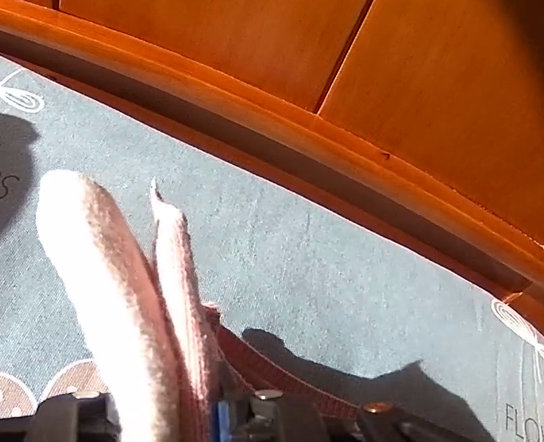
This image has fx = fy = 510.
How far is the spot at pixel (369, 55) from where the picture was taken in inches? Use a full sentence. The z-distance from the camera to the spot at pixel (369, 55) is 15.9 inches.
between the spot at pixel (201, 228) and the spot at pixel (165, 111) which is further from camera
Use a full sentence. From the camera's viewpoint, the farther of the spot at pixel (201, 228) and the spot at pixel (165, 111) is the spot at pixel (165, 111).
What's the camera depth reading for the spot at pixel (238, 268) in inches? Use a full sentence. The spot at pixel (238, 268) has a depth from the camera of 16.0 inches.
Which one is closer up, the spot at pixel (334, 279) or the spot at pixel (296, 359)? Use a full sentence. Of the spot at pixel (334, 279) and the spot at pixel (296, 359), the one in front from the camera's view is the spot at pixel (296, 359).
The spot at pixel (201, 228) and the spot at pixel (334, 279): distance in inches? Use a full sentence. The vector from the spot at pixel (201, 228) to the spot at pixel (334, 279) has a length of 4.8 inches.
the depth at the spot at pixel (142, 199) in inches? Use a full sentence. The camera sees the spot at pixel (142, 199) at a depth of 16.4 inches.
